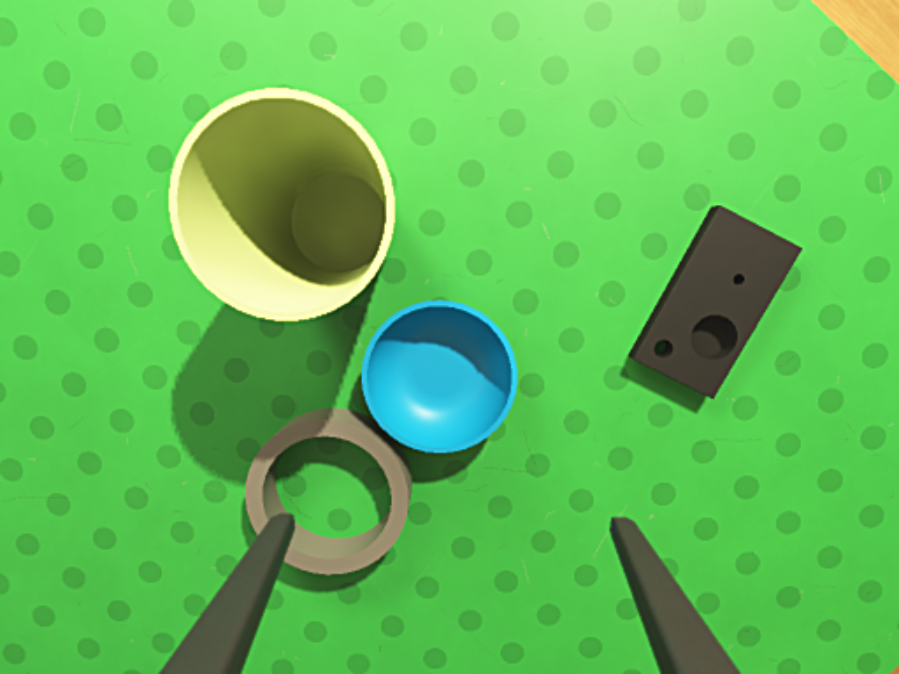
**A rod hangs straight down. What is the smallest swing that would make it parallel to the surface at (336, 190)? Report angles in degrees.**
90

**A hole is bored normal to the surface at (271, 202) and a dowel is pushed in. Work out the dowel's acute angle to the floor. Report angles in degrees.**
7

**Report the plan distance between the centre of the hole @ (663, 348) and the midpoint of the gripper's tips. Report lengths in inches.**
4.7

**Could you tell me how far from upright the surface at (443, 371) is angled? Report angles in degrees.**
90

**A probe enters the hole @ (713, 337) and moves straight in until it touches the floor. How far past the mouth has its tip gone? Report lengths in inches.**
0.4

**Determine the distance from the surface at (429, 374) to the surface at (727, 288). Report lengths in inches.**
7.0

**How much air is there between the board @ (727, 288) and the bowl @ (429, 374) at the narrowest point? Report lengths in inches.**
2.8

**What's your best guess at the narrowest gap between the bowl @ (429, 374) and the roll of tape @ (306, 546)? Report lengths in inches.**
0.3

